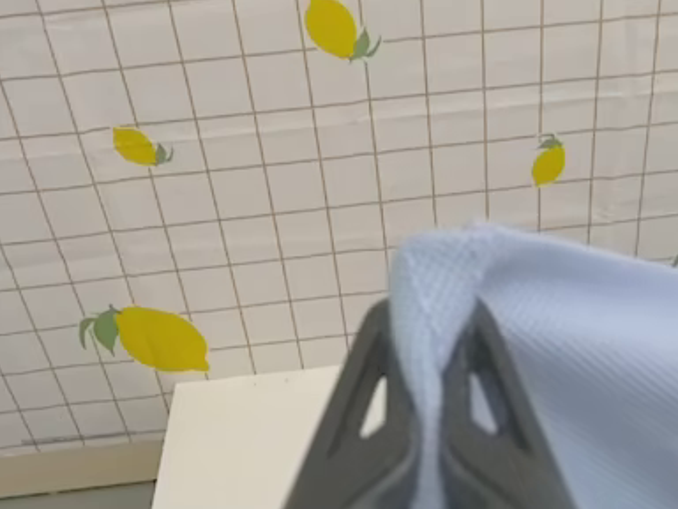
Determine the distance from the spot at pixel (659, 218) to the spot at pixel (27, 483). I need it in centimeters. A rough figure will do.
73 centimeters

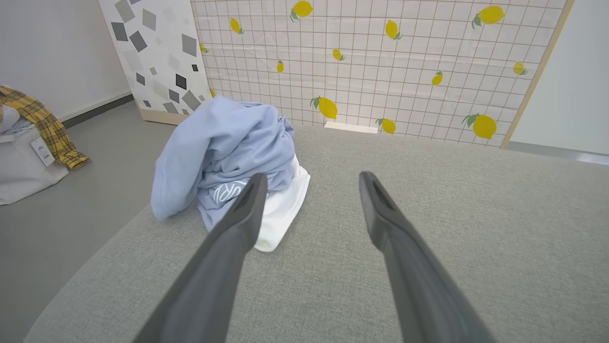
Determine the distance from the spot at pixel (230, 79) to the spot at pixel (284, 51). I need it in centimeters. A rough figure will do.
29 centimeters

